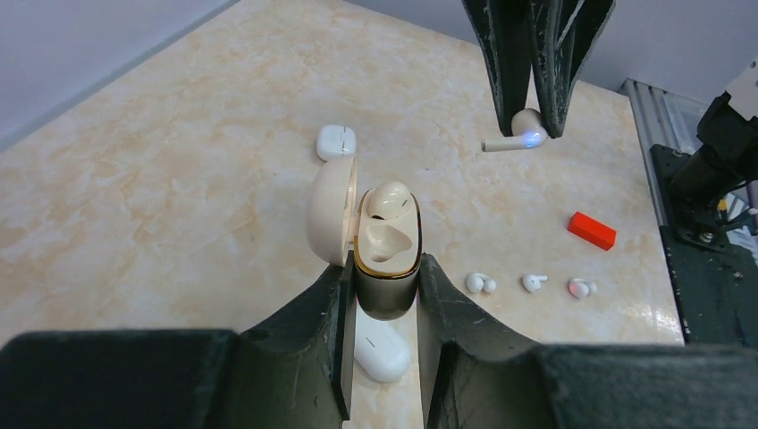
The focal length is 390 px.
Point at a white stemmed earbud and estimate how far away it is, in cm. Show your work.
Position in the image: (391, 201)
Edge pixels: (367, 212), (408, 191)
Span in the image = √((408 - 367)² + (212 - 191)²) = 46 px
True span ≈ 1.7 cm
Depth = focal length × true span / span in the image = 390 × 1.7 / 46 = 14.4 cm
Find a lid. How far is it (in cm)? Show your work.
Position in the image: (332, 192)
Edge pixels: (325, 261), (334, 159)
Span in the image = √((334 - 325)² + (261 - 159)²) = 102 px
True span ≈ 3.5 cm
Depth = focal length × true span / span in the image = 390 × 3.5 / 102 = 13.4 cm
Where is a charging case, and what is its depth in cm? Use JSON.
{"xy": [385, 239], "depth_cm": 13.2}
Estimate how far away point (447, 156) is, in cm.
50.0
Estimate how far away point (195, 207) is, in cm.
37.8
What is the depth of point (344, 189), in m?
0.126
